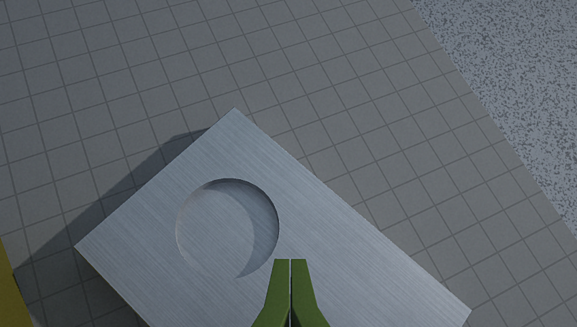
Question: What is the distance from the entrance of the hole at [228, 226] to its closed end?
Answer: 6 millimetres

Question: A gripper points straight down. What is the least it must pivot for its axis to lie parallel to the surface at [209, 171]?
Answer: 90 degrees

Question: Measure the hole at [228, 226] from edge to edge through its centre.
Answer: 50 millimetres

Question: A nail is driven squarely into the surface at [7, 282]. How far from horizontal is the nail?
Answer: 0 degrees

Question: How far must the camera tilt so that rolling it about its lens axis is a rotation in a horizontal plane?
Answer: 24 degrees

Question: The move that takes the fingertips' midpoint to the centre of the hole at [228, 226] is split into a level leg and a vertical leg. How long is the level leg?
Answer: 40 millimetres

